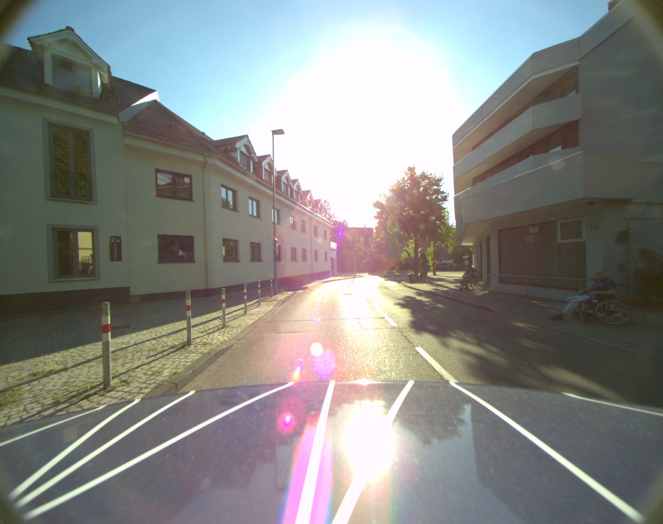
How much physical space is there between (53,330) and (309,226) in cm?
1991

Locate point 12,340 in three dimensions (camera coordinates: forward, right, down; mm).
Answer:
(5519, -7592, 1790)

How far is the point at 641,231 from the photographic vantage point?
24.7 ft

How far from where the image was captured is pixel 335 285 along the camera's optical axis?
19.6m

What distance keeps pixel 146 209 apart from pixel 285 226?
33.5ft

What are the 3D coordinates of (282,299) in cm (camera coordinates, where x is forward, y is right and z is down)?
(1095, -239, 164)

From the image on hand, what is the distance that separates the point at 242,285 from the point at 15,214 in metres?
8.42

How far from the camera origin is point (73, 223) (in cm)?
848

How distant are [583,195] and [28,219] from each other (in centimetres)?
1738

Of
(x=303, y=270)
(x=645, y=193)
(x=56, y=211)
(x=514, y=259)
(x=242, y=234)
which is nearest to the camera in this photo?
(x=645, y=193)

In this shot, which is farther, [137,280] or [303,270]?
[303,270]

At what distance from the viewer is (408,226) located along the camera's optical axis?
19118 millimetres

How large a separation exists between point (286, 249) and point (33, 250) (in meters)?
13.0

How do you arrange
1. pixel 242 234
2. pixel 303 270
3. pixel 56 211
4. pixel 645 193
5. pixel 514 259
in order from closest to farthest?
pixel 645 193, pixel 56 211, pixel 514 259, pixel 242 234, pixel 303 270

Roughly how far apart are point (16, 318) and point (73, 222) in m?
3.56

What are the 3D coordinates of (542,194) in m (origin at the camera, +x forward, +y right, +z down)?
(7.57, 6.83, -2.27)

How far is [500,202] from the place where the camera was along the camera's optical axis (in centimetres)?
914

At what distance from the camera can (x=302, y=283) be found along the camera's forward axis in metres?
21.0

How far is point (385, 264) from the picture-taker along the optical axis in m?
43.8

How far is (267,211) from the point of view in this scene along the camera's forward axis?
1651cm

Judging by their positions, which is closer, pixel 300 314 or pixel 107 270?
pixel 300 314

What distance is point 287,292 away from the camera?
1447 centimetres

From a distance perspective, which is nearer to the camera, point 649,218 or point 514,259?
point 649,218
